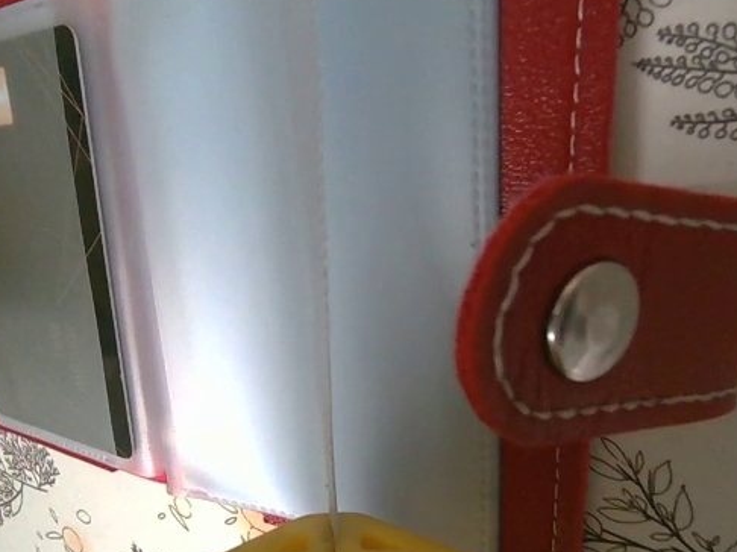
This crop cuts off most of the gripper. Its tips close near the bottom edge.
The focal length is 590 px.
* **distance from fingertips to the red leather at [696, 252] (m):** 0.07
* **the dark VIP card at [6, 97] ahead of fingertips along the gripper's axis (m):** 0.06
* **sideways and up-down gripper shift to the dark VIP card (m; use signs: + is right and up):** (-0.07, 0.06)
